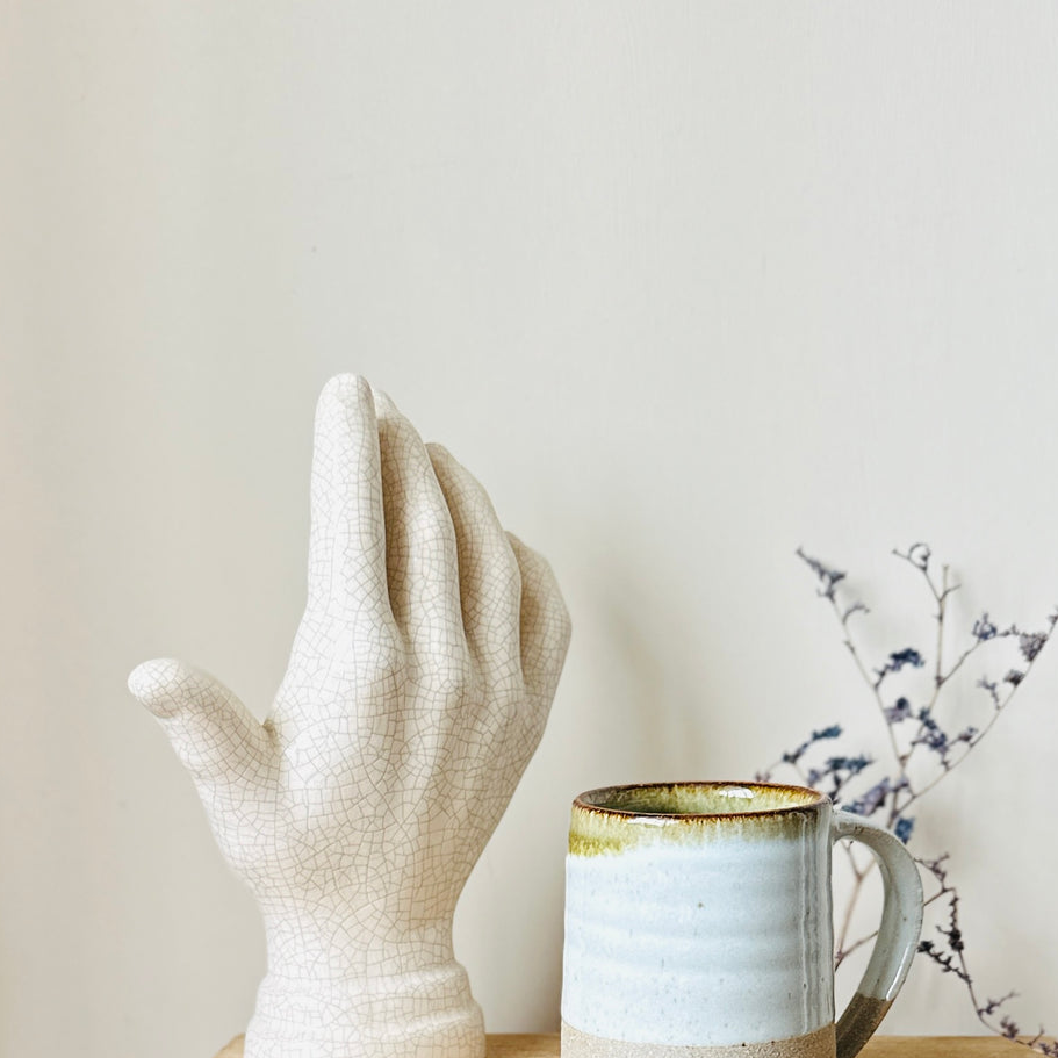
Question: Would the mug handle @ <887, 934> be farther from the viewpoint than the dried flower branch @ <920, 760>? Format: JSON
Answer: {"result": false}

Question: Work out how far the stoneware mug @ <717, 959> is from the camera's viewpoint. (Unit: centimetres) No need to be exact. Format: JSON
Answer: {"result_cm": 56}

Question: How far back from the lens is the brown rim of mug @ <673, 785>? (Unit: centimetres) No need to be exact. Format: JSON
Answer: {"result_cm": 62}

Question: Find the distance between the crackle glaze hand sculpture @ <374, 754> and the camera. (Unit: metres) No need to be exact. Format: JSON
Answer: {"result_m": 0.61}

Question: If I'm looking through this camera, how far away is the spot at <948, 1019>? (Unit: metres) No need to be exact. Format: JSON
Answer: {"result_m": 0.73}

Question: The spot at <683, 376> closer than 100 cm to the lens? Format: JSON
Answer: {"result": true}

